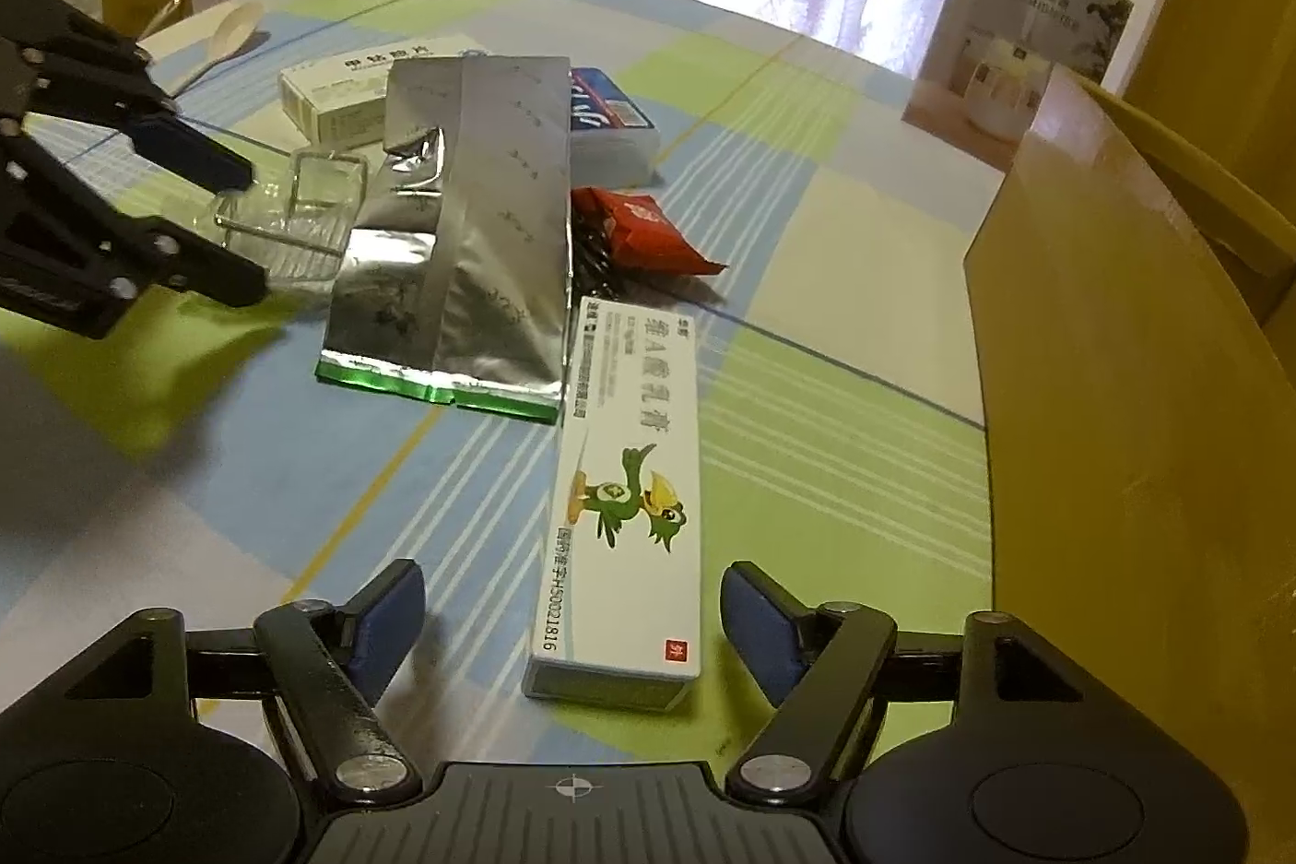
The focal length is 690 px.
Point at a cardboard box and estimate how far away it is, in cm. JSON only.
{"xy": [618, 621], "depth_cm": 14.9}
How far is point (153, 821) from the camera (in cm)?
4.2
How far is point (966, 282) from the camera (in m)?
0.323
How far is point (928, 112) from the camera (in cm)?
44.7
